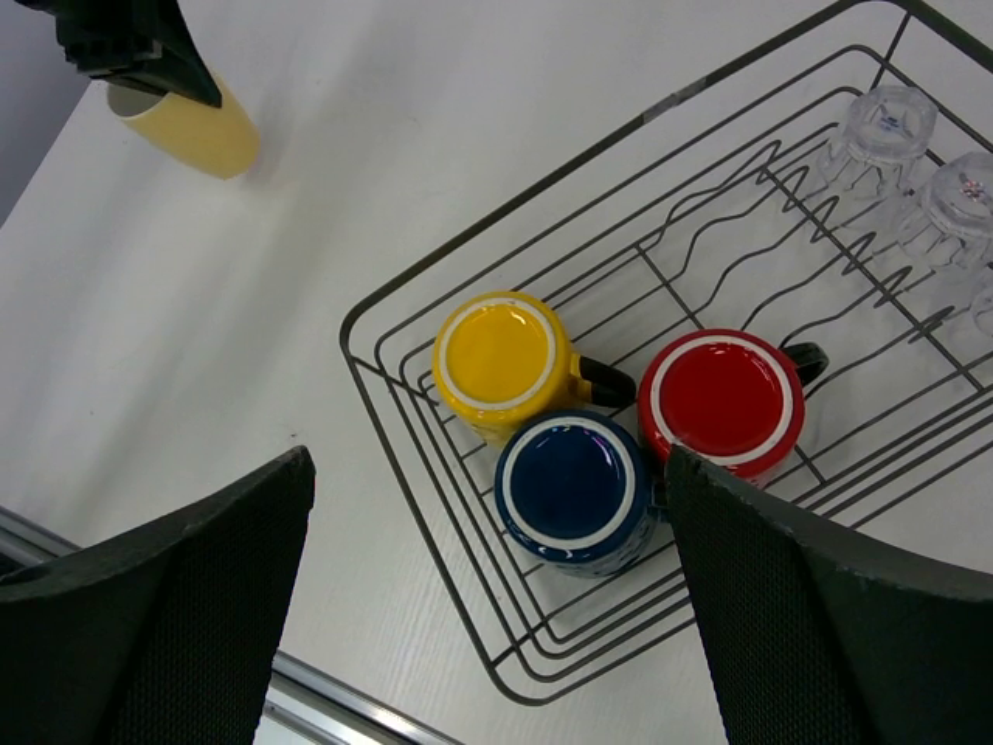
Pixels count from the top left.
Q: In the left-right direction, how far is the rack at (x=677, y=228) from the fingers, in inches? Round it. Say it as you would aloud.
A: Right six inches.
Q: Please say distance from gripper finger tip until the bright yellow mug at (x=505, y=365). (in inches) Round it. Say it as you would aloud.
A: Eight inches.
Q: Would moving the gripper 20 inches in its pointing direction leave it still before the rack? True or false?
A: False.
